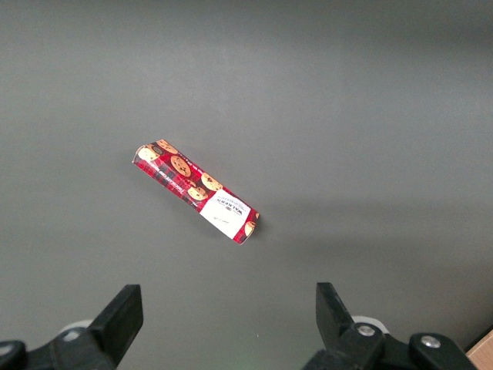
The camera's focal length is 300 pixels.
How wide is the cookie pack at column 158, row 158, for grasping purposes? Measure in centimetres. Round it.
7 cm
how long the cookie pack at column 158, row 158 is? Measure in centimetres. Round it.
24 cm
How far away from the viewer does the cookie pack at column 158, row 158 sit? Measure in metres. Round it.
0.50 m
